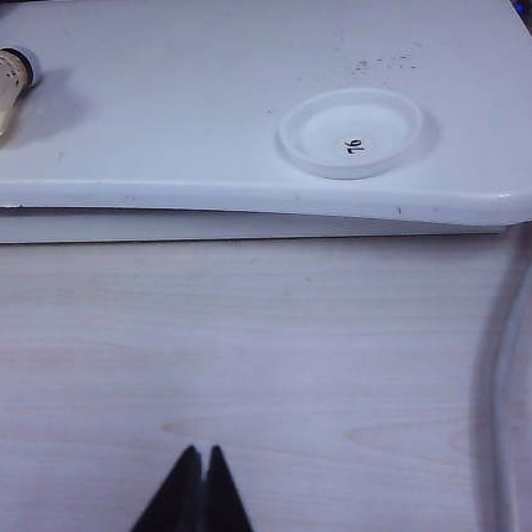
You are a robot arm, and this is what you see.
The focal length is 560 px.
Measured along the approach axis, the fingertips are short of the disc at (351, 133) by 20.4 cm.
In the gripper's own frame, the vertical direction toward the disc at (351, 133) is down.
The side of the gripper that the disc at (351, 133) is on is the right.
